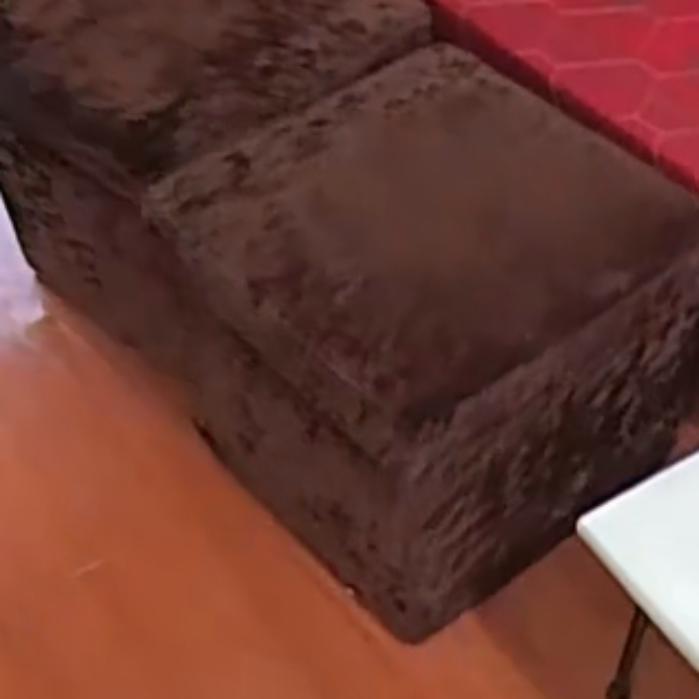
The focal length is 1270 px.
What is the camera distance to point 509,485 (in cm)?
116.8

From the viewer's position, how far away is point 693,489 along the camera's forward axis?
40.76 inches

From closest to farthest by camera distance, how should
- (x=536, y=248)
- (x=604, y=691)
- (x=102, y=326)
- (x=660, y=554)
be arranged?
1. (x=660, y=554)
2. (x=536, y=248)
3. (x=604, y=691)
4. (x=102, y=326)

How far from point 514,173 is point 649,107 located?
186 millimetres

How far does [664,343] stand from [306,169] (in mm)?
384

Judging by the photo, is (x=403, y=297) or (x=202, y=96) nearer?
(x=403, y=297)

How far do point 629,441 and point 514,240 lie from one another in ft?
1.031

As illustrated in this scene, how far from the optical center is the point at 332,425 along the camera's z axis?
1.146 m

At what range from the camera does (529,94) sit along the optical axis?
1292 mm

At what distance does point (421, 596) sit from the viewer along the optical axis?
1244 mm

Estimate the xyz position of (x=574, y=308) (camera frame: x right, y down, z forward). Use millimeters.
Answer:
(193, -35, 1089)

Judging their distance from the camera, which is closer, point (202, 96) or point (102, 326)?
point (202, 96)

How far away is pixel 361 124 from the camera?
1.243 metres

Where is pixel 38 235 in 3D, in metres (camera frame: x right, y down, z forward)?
(-0.382, -0.139, 1.597)

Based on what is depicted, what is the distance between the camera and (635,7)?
4.468ft

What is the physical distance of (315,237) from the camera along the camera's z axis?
1160 mm

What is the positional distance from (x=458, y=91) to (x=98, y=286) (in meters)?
0.507

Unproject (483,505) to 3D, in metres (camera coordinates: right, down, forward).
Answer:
(0.120, 0.140, 1.129)

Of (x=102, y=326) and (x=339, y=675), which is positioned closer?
(x=339, y=675)

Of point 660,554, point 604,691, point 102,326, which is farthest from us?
point 102,326

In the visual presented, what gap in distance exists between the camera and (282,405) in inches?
47.77

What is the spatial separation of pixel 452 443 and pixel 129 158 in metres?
0.469

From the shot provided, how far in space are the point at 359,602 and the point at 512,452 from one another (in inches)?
10.59
